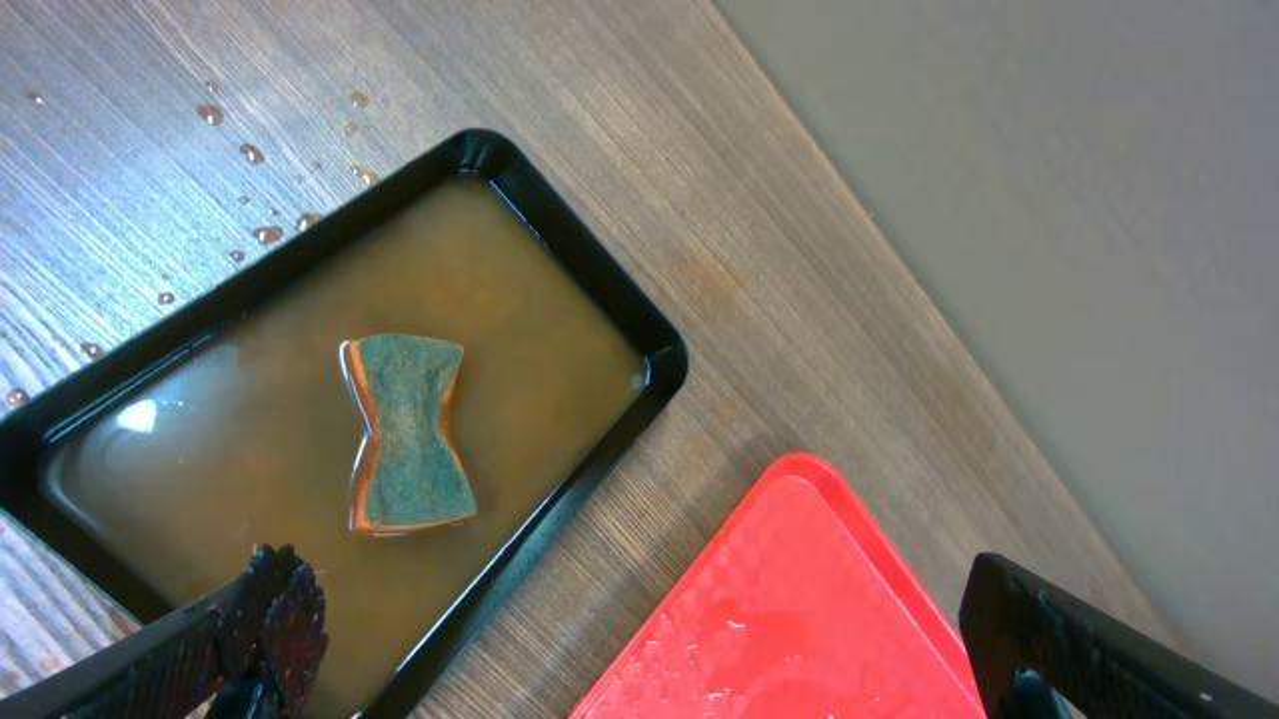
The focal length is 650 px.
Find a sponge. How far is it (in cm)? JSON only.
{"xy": [410, 490], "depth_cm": 29.7}
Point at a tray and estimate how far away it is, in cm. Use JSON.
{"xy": [476, 152], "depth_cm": 36.9}
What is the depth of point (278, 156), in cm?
33.6
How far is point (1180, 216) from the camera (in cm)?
43.7
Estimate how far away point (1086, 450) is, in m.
0.595
